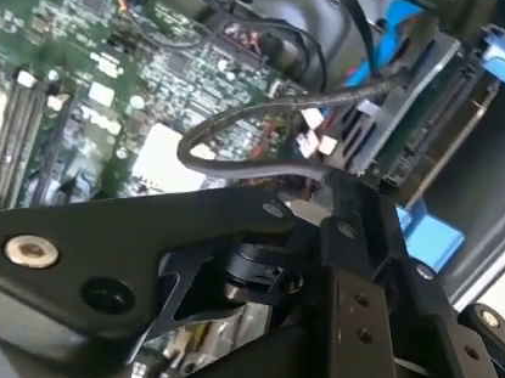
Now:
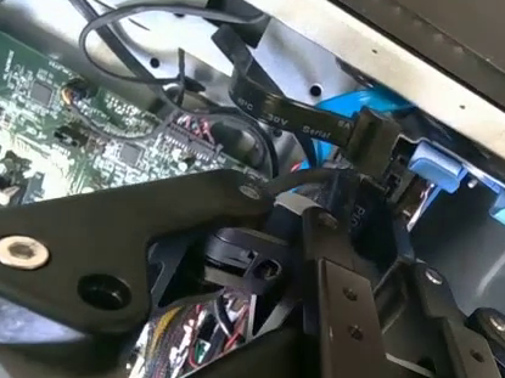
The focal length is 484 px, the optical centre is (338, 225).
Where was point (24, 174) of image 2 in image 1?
[74, 81]
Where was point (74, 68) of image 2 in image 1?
out of view
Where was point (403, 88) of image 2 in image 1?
out of view
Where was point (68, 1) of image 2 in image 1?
out of view
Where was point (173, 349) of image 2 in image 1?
hidden
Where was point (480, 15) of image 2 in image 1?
out of view
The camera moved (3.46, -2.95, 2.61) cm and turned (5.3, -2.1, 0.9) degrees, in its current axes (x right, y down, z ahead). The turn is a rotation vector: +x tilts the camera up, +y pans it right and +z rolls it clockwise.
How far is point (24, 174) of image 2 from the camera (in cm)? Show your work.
Same point in image 1: (74, 81)
Lens distortion: small
With the camera's turn undone = (74, 81) rotated by (-5.3, 2.1, -0.9) degrees = (100, 135)
Parallax in x = 100 − 24 = 76 px
Pixels from centre = 100 − 338 = -238 px
Depth = (focal length × move right − pixels from centre × move ahead) ÷ parallax = (484 × 3.46 − (-238) × 2.61) ÷ 76 = (1674.64 − (-621.18)) ÷ 76 = 2295.82 ÷ 76 = 30.2 cm
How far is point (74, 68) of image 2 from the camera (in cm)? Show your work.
Same point in image 1: out of view, so can't triangulate
Estimated depth ≈ 28.0 cm
